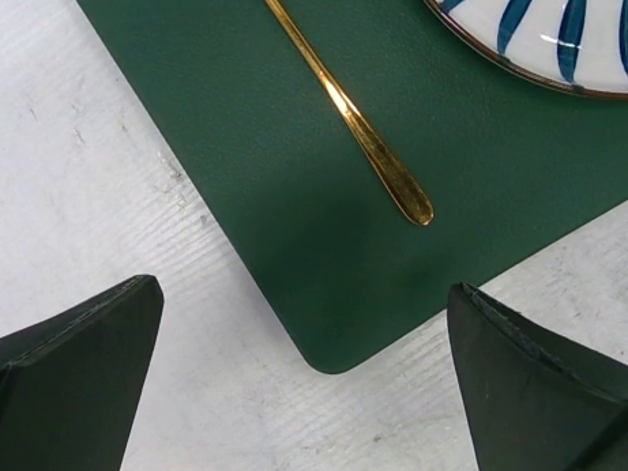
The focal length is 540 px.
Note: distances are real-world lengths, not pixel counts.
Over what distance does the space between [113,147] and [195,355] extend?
96 mm

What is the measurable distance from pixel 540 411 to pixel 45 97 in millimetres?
222

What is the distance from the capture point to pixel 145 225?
23.0cm

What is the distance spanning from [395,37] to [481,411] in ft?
0.507

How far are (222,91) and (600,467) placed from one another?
7.53 inches

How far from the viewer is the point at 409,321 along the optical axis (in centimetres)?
22.8

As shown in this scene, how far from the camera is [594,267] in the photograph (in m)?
0.226

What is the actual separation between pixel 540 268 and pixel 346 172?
0.092 meters

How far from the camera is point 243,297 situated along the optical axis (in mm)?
232

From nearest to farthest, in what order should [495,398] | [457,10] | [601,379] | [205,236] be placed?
[601,379]
[495,398]
[457,10]
[205,236]

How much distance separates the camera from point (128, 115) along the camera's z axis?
0.225m

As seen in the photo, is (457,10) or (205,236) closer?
(457,10)

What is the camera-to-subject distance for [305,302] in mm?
229

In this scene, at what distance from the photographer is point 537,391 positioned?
0.288ft

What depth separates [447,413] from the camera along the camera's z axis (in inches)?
9.29

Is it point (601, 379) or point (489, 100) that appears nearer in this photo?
point (601, 379)

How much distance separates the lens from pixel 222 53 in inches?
8.60

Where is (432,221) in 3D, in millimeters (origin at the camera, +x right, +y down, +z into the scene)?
(50, -6, 224)

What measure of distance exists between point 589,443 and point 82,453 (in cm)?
9.0

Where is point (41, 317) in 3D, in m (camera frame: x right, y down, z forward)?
(-0.120, 0.036, 0.236)

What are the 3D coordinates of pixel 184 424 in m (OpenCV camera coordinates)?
(-0.058, 0.084, 0.240)

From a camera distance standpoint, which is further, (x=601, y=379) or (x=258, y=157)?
(x=258, y=157)

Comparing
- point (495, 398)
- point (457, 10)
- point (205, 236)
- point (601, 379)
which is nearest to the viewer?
point (601, 379)
